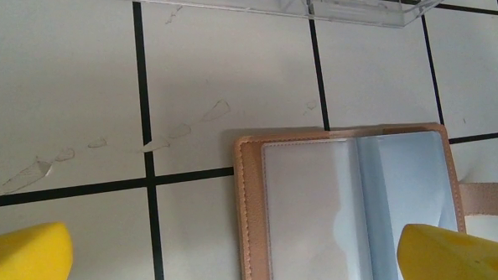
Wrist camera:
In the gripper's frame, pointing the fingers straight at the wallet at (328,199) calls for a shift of 5.0 centimeters right and 4.2 centimeters down.
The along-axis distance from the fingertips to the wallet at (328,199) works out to 6.8 centimeters.
